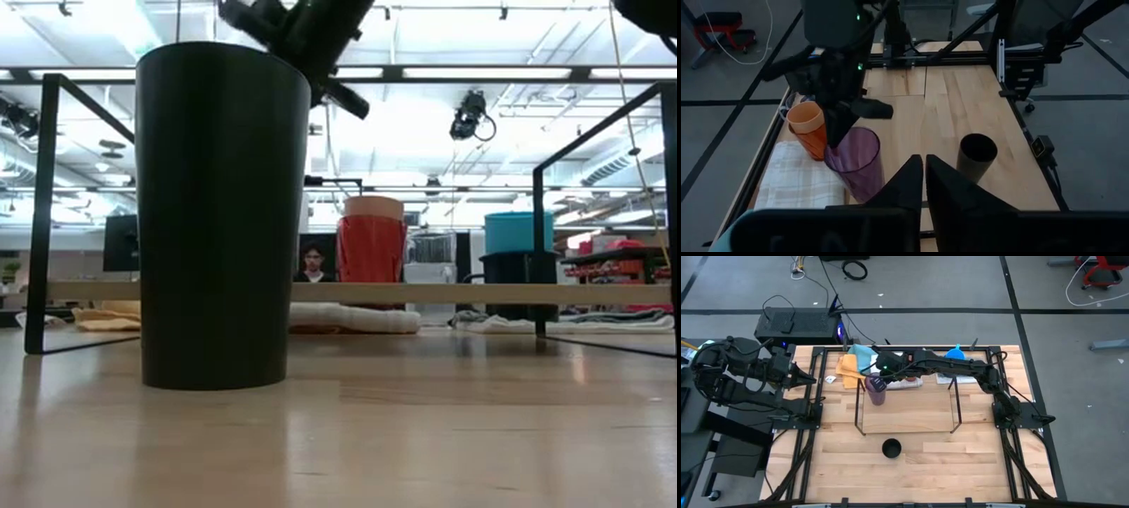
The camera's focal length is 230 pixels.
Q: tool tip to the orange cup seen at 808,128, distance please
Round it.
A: 44 cm.
